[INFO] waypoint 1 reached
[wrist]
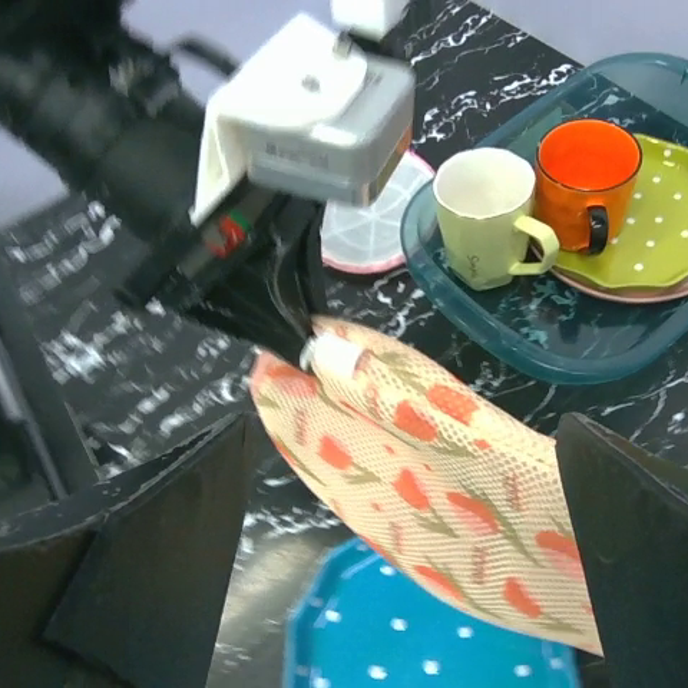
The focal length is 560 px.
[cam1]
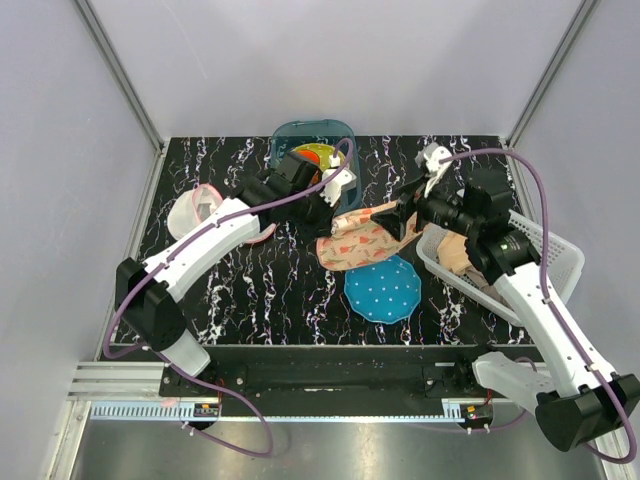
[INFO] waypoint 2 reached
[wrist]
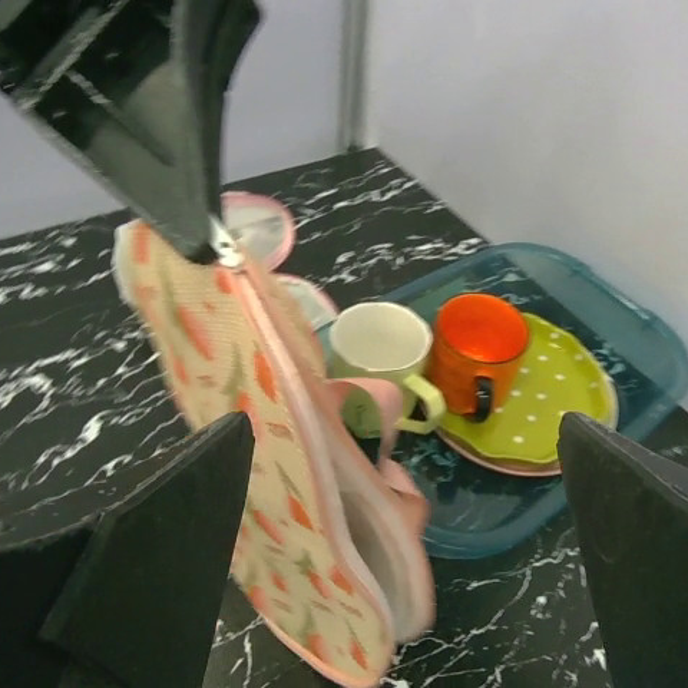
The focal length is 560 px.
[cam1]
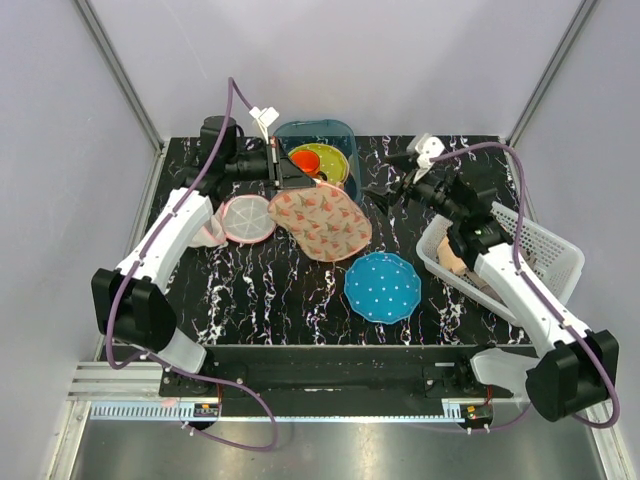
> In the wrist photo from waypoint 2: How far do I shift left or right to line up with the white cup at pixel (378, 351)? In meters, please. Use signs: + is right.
-0.021
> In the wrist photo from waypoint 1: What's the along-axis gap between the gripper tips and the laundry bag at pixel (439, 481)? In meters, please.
0.040
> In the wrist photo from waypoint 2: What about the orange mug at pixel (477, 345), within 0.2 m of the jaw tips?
no
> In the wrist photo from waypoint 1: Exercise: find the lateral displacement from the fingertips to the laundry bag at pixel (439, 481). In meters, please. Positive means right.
0.016
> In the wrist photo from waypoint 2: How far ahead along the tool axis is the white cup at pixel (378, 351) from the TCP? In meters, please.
0.212
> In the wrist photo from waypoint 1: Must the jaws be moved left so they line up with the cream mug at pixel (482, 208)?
no
